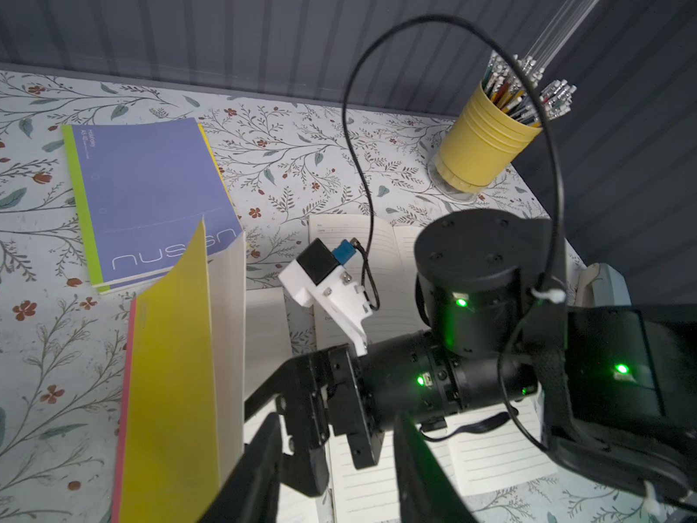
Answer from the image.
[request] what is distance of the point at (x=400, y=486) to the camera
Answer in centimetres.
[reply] 8.3 centimetres
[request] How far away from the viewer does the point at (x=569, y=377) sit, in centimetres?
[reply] 15.9 centimetres
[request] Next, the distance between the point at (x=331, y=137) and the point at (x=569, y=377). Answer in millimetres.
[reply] 472 millimetres
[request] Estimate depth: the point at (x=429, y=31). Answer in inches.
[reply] 22.2 inches
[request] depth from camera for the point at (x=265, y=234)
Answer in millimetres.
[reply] 376 millimetres
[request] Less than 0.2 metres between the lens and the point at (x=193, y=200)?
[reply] No
